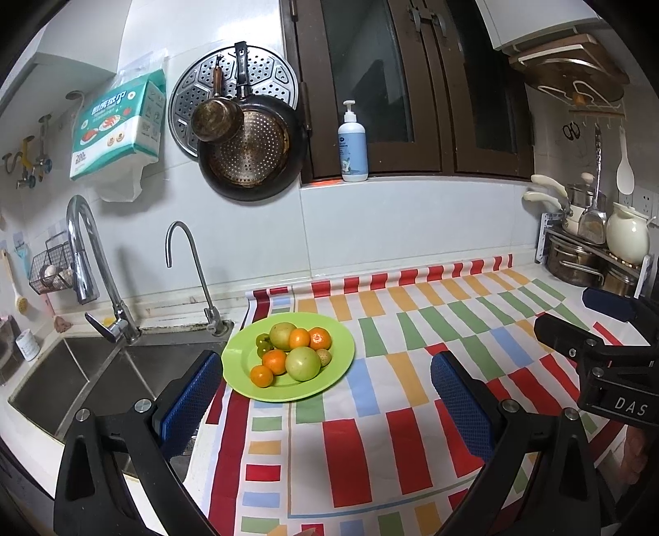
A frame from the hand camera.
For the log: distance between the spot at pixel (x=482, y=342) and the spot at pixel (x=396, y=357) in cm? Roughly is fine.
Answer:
16 cm.
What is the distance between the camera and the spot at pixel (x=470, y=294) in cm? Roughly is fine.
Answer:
52 cm.
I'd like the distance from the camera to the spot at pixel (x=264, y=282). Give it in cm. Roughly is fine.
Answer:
58 cm.
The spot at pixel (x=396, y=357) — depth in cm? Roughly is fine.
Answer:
38 cm.
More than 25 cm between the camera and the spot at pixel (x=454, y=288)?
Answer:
Yes.
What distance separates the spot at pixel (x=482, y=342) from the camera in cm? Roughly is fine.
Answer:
37 cm.
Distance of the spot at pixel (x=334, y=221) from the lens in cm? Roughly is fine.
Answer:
54 cm.
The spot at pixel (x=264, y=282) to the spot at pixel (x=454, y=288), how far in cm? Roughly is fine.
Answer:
45 cm.
